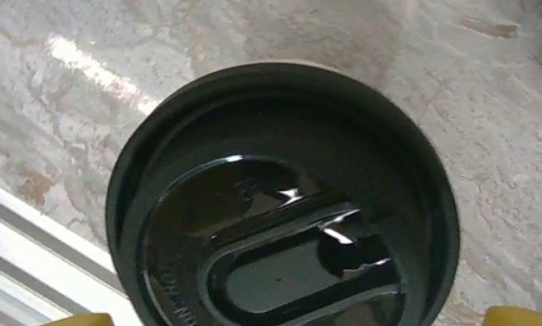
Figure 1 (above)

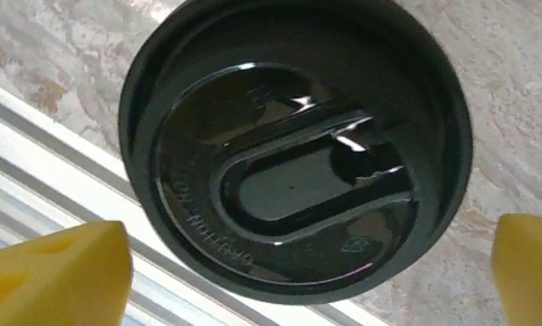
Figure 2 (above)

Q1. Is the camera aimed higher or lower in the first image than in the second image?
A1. higher

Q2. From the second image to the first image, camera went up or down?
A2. up

